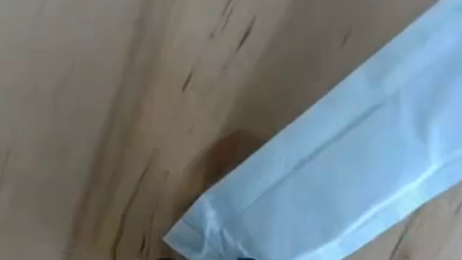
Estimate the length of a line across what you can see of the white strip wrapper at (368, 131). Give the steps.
Physical size ≈ 3.5 cm
Edge pixels: (334, 88), (425, 203)
Apparent size = sqrt((425 - 334)^2 + (203 - 88)^2) = 147 px
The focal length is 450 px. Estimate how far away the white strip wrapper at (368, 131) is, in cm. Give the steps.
Depth = focal length * physical size / apparent size = 450 * 3.5 / 147 = 10.7 cm
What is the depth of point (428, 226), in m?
0.11
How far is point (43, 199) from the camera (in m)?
0.11
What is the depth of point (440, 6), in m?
0.10
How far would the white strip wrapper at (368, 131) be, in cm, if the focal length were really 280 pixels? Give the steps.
Depth = focal length * physical size / apparent size = 280 * 3.5 / 147 = 6.7 cm
